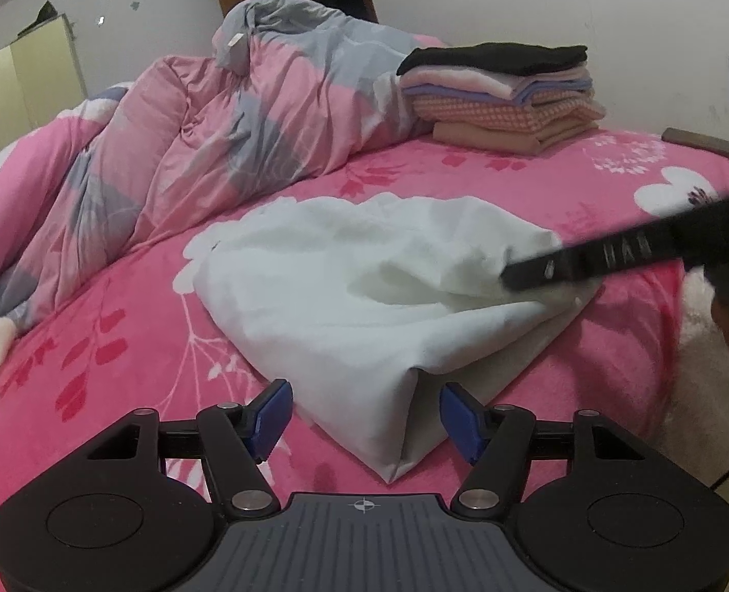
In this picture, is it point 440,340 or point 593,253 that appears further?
point 440,340

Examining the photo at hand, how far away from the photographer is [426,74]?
1.797 feet

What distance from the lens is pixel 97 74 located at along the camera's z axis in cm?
165.1

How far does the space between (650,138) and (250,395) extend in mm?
688

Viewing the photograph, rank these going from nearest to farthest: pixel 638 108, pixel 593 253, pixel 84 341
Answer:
1. pixel 593 253
2. pixel 84 341
3. pixel 638 108

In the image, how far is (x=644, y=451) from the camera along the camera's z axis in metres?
0.06

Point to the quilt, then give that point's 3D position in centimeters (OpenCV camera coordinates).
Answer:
(184,130), at (-35.9, -33.1, 65.6)

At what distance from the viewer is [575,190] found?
14.14 inches

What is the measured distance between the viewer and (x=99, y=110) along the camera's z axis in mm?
579

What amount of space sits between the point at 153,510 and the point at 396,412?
0.11 metres

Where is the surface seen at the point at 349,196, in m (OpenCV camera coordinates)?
(-0.021, -0.136, 0.514)

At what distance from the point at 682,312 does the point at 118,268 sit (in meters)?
0.71

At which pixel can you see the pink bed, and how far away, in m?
(107, 372), 0.306 m

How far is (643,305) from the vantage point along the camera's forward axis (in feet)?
0.68

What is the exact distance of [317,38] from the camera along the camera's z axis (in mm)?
708

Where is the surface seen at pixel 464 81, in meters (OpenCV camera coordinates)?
(0.145, -0.314, 0.485)

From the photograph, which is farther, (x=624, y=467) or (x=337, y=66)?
(x=337, y=66)

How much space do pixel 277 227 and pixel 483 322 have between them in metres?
0.22

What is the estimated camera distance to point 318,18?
0.74 m
